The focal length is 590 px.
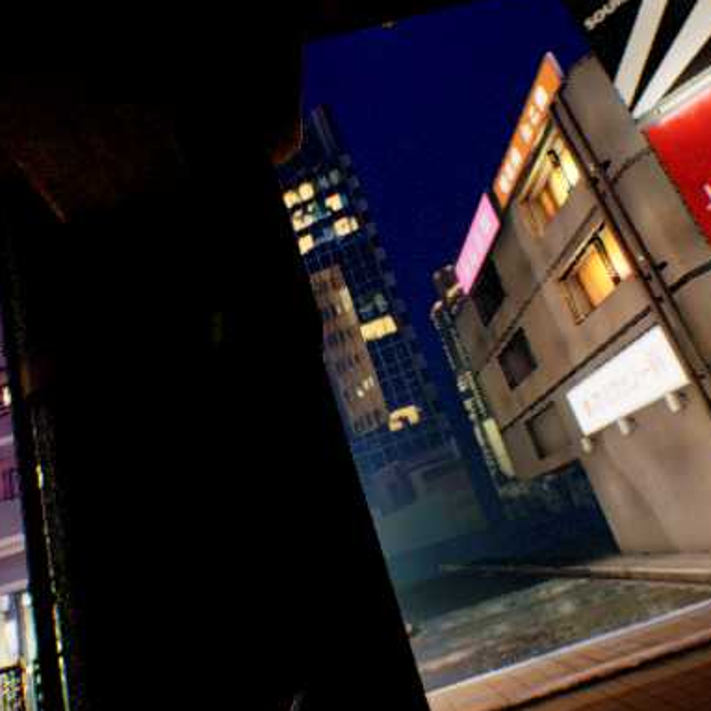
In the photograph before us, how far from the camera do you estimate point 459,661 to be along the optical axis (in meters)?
12.4

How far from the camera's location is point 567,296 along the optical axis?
1902 cm

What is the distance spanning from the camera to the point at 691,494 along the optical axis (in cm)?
1542

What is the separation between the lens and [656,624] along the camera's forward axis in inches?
385

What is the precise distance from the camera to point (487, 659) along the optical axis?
11.8m

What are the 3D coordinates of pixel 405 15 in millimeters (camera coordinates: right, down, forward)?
(729, -5079, 8791)

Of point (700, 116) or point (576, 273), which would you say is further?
point (576, 273)

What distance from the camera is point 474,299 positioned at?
88.9 feet

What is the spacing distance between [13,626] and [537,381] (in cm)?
1902

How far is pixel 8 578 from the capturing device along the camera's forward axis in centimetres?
1748

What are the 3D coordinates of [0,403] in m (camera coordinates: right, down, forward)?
(-11.74, 1.57, 19.03)

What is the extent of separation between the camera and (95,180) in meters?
5.75

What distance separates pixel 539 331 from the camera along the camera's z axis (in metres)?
21.2

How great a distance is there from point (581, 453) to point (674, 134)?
1106cm

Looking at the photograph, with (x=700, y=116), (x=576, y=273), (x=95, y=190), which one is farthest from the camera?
(x=576, y=273)

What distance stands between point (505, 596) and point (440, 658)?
719 cm

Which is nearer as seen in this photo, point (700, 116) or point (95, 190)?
point (95, 190)

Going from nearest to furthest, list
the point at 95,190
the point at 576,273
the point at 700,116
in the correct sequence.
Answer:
the point at 95,190, the point at 700,116, the point at 576,273

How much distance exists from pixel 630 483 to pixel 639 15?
1249cm

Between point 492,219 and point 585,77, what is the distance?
723cm

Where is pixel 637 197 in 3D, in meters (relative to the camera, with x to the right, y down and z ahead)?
(6.46, -3.66, 14.00)

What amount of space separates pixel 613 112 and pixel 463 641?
513 inches
